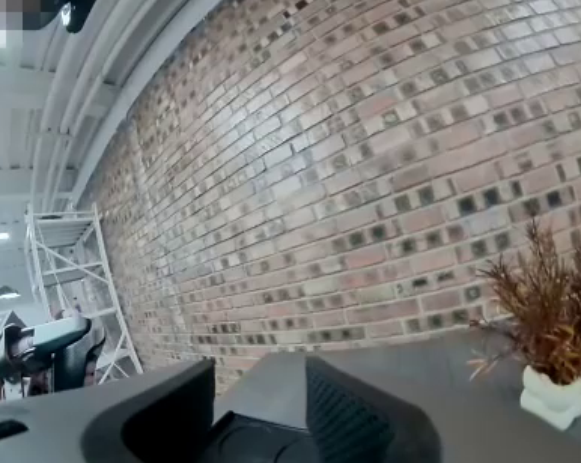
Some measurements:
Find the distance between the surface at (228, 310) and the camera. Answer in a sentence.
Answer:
I'd say 971 millimeters.
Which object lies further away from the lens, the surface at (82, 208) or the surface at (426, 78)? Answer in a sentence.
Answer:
The surface at (82, 208) is further.
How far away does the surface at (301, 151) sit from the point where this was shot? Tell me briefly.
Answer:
About 756 millimeters from the camera.
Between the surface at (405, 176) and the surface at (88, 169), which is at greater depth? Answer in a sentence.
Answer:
That's the surface at (88, 169).
